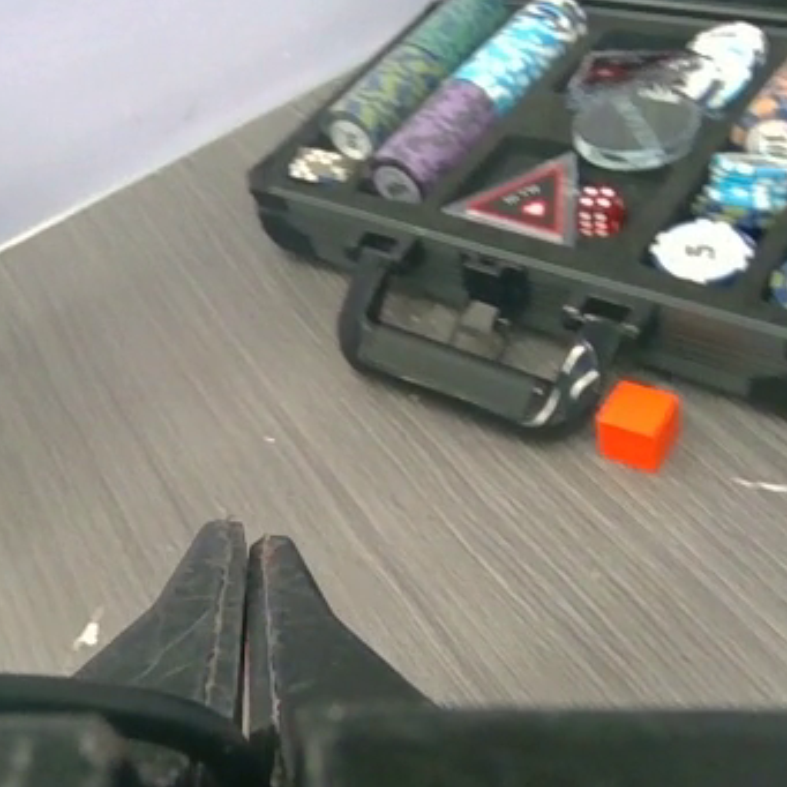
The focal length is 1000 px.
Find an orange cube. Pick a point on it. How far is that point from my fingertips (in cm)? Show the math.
Where the fingertips would meet: pixel (244, 556), depth: about 14.9 cm
Orange cube: pixel (640, 411), depth: about 41.4 cm
Forward = object depth - fingertip depth = 41.4 - 14.9 = 26.5 cm
Right of the fingertips: about 15.9 cm
Down from the fingertips: about -2.7 cm
Total distance = sqrt(forward^2 + right^2 + down^2) = sqrt(26.5^2 + 15.9^2 + (-2.7)^2) = 31.0 cm
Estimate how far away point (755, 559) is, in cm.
38.4
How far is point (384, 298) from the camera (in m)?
0.523
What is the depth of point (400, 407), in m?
0.484
